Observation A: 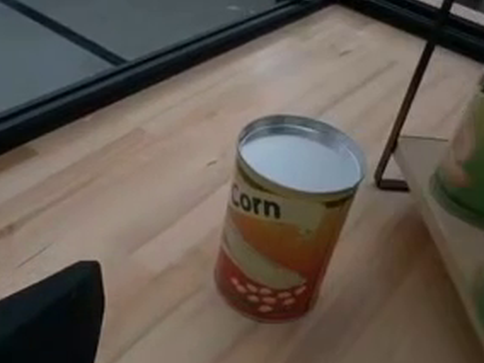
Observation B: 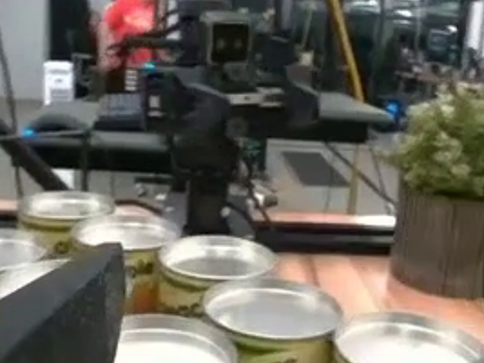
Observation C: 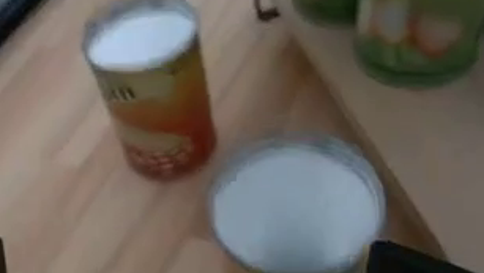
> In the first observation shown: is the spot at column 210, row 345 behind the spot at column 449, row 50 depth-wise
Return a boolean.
false
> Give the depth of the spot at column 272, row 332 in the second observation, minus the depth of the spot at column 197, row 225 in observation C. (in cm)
-6
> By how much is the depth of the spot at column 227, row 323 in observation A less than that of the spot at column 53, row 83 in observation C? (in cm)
10
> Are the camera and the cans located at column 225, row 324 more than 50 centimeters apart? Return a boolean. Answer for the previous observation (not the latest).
false
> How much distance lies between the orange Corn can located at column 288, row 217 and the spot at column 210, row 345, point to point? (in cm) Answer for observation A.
9
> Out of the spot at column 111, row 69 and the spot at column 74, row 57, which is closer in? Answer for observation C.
spot at column 111, row 69
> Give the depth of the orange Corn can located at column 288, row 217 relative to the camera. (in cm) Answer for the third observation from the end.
27
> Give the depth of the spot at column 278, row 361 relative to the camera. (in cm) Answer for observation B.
25
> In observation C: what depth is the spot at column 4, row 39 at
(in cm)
45
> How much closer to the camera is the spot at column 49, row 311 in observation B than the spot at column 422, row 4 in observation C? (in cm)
19
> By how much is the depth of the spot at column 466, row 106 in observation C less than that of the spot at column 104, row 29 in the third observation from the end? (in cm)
224
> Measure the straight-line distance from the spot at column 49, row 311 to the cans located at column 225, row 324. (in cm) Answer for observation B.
19
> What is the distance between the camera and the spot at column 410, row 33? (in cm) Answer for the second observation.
486
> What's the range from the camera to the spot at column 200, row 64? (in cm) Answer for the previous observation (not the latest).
59
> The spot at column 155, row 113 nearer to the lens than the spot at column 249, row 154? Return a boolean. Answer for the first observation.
false
